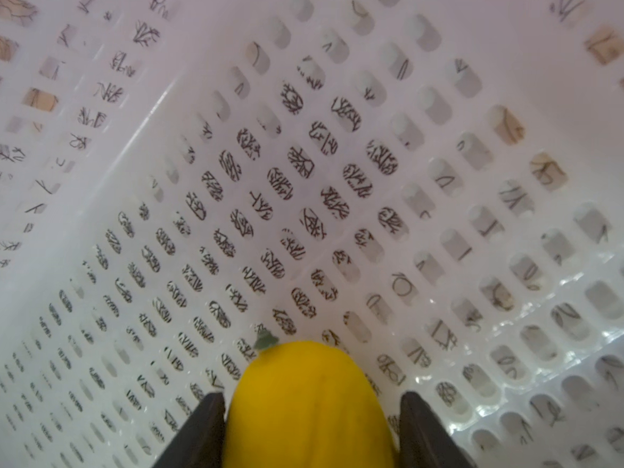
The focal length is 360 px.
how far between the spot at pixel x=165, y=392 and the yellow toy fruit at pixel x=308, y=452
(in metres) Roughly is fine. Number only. 0.09
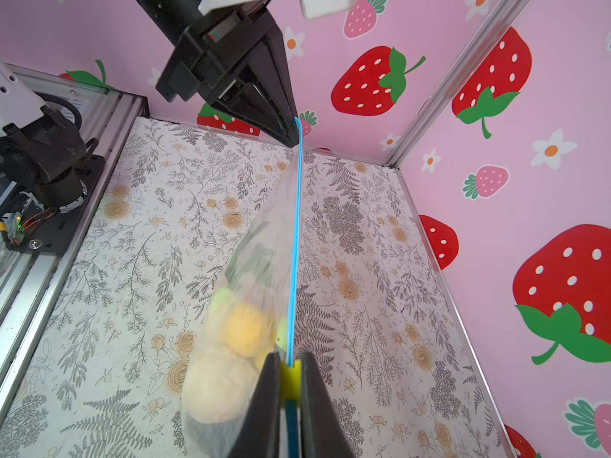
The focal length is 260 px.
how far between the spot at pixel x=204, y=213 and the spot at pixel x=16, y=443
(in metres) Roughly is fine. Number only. 0.36
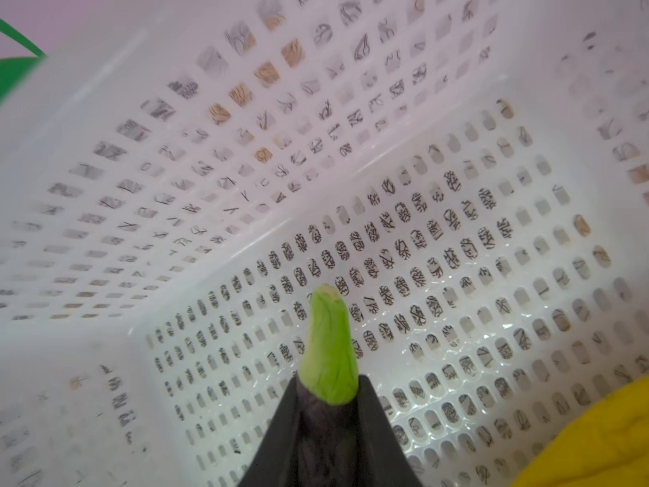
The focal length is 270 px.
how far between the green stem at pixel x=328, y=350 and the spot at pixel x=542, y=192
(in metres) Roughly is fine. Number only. 0.13
